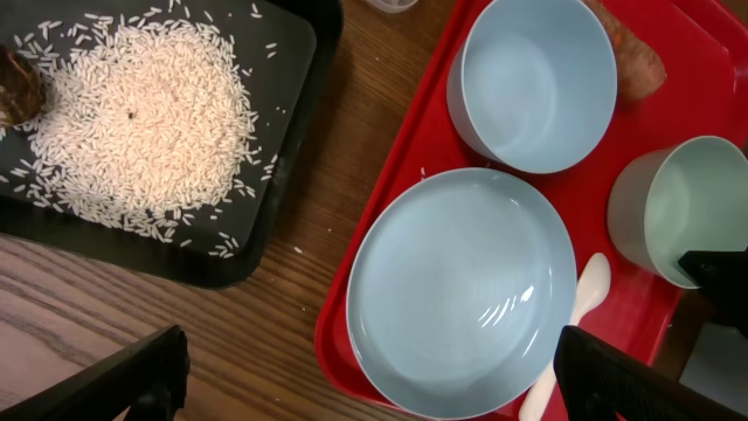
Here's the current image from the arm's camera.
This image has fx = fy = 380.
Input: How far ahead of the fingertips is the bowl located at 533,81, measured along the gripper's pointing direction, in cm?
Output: The bowl located at 533,81: 23.6 cm.
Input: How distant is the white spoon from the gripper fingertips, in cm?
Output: Something like 29.1 cm.
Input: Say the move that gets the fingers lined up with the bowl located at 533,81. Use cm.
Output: Approximately 12.3 cm to the right and 3.4 cm up.
